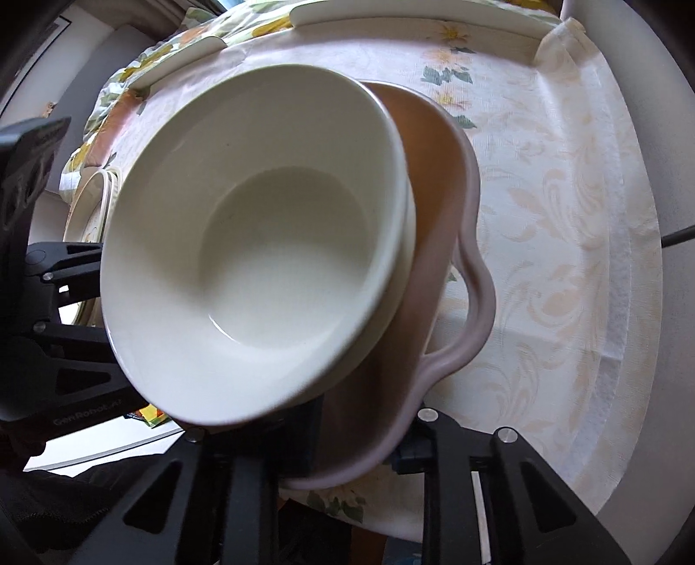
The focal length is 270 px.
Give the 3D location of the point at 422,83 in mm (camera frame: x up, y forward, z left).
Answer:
(143, 132, -49)

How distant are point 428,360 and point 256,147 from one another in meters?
0.11

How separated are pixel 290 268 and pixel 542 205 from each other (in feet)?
0.44

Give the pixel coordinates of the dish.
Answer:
[439,217]

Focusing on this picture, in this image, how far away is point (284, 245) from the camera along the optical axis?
0.359ft

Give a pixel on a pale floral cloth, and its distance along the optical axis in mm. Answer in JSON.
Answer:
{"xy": [564, 195], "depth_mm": 105}

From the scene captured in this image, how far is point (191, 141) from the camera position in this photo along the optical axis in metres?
0.08

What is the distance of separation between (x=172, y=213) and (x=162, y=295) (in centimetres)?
3.5

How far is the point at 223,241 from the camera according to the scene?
0.11 metres

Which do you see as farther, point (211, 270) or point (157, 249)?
point (211, 270)

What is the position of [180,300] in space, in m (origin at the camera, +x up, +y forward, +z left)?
(-0.002, 0.096, 0.071)

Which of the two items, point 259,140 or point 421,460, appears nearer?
point 421,460

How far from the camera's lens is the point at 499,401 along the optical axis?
0.11 metres

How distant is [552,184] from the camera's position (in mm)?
108

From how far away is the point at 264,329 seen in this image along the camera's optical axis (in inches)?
4.07

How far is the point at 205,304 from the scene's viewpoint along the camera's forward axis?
0.11 m

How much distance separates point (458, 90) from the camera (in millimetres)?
126

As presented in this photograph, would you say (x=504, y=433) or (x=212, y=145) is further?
(x=212, y=145)

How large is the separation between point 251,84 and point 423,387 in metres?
0.11
